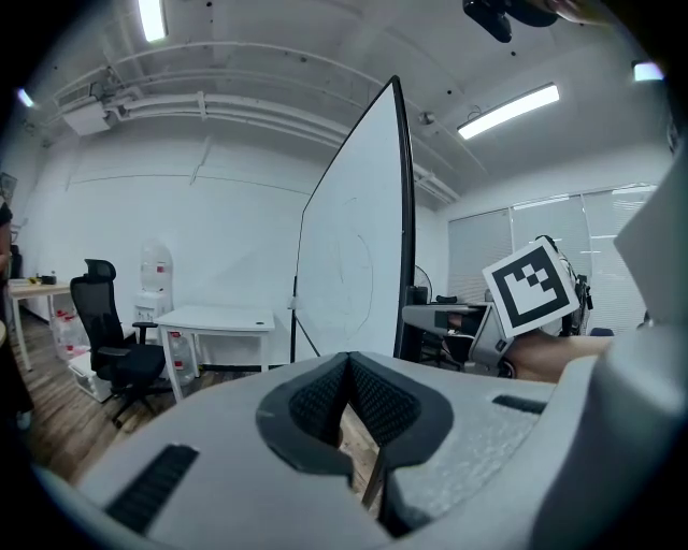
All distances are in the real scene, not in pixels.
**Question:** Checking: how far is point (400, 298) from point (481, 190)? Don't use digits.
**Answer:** Three hundred thirty-nine centimetres

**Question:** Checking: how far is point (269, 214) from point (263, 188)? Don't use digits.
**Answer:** Thirty-three centimetres

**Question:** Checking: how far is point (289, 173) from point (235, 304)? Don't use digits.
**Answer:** One hundred sixty-eight centimetres

